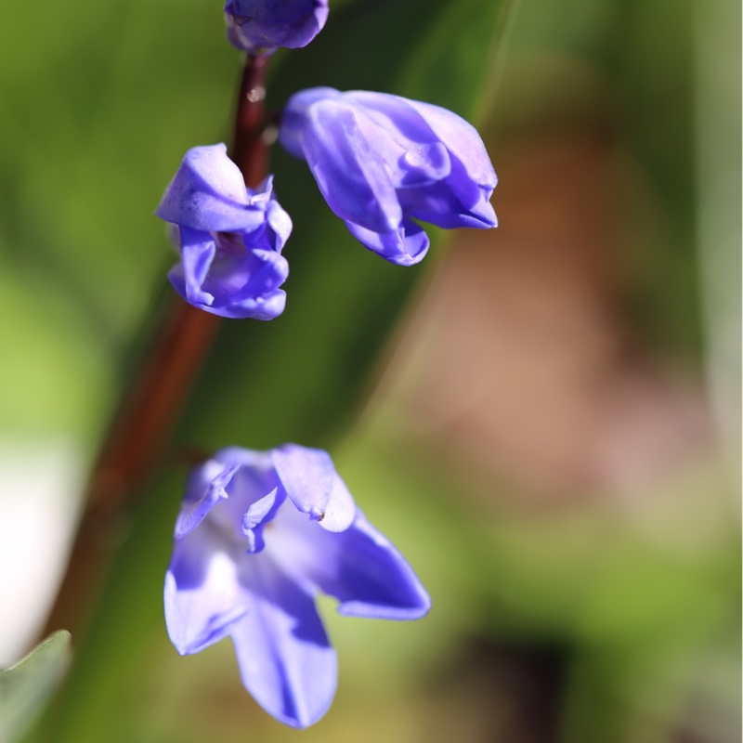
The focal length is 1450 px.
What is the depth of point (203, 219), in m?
0.084
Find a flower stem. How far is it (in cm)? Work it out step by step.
Position in the image: (154, 399)
Opposite edges: (66, 627), (266, 60)
Span in the image = √((266 − 66)² + (627 − 60)²) = 601 px
Physical span ≈ 4.6 cm
Depth = focal length × physical span ÷ span in the image = 1450 × 4.6 ÷ 601 = 11.1 cm
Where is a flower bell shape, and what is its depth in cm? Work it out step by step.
Position in the image: (279, 572)
Opposite edges: (240, 449), (320, 714)
Span in the image = √((320 − 240)² + (714 − 449)²) = 277 px
Physical span ≈ 1.9 cm
Depth = focal length × physical span ÷ span in the image = 1450 × 1.9 ÷ 277 = 9.9 cm
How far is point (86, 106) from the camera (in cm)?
12.1
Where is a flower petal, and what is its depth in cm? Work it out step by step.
Position in the image: (283, 646)
Opposite edges: (255, 555), (306, 726)
Span in the image = √((306 − 255)² + (726 − 555)²) = 178 px
Physical span ≈ 1.2 cm
Depth = focal length × physical span ÷ span in the image = 1450 × 1.2 ÷ 178 = 9.8 cm
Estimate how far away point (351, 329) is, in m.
0.117
